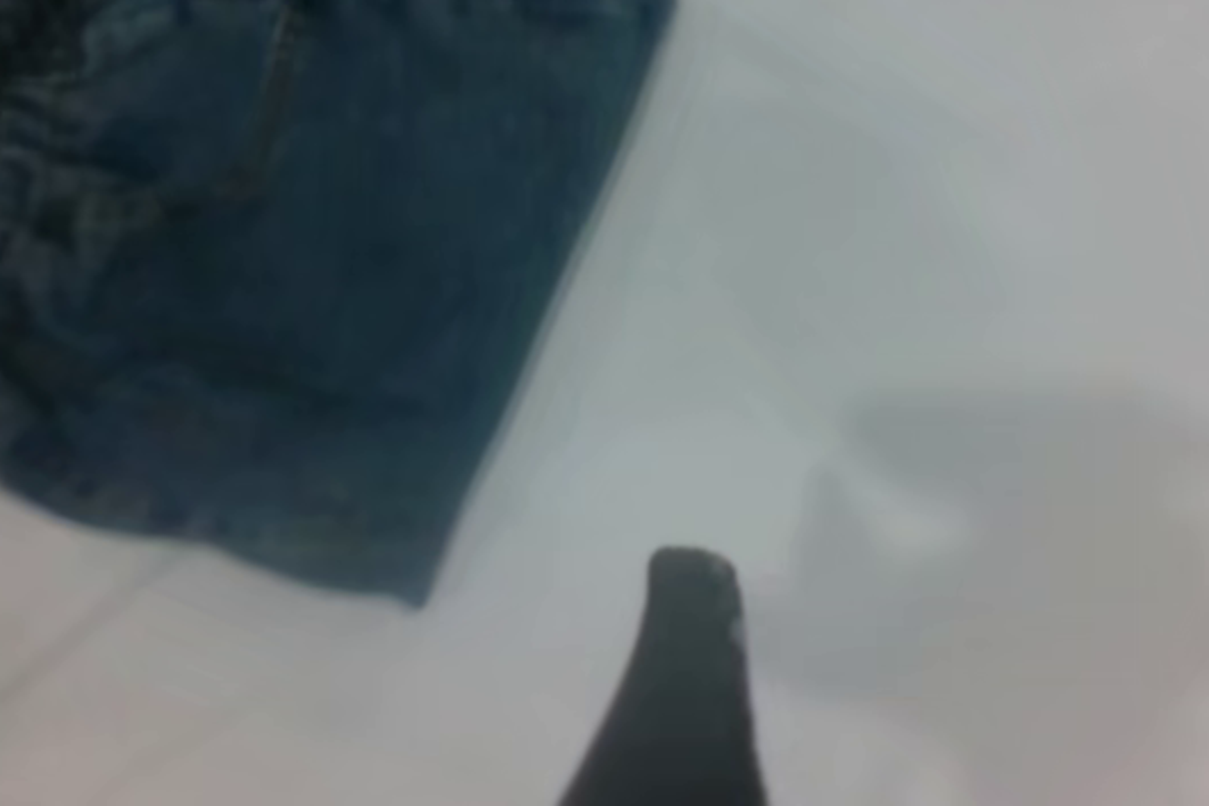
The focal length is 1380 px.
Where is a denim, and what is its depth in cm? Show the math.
Pixel: (212, 288)
Edge pixels: (0, 87), (540, 319)
Apparent size = √((540 - 0)² + (319 - 87)²) = 588 px
Real size ≈ 22.1 cm
Distance from the camera = focal length × real size / apparent size = 1380 × 22.1 / 588 = 51.9 cm
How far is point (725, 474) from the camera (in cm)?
46.3
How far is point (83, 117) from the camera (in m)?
0.51
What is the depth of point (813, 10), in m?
0.48
